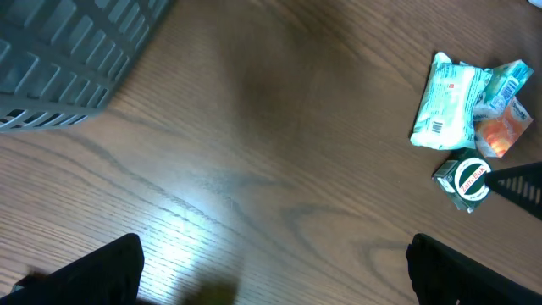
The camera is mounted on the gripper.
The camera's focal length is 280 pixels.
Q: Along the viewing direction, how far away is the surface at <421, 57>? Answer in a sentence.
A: The surface at <421, 57> lies at roughly 36.6 centimetres from the camera.
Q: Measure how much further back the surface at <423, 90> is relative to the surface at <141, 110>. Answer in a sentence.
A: Compared with the surface at <141, 110>, the surface at <423, 90> is farther from the lens by 5.3 centimetres.
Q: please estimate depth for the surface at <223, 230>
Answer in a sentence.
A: Seen from the camera, the surface at <223, 230> lies at a depth of 33.1 centimetres.
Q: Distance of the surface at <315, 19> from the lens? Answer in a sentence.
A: Along the camera's viewing axis, the surface at <315, 19> is 34.3 centimetres out.
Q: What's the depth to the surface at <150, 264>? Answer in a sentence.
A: From the lens, the surface at <150, 264> is about 31.9 centimetres away.
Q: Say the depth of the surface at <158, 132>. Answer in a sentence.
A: The image puts the surface at <158, 132> at a depth of 31.8 centimetres.
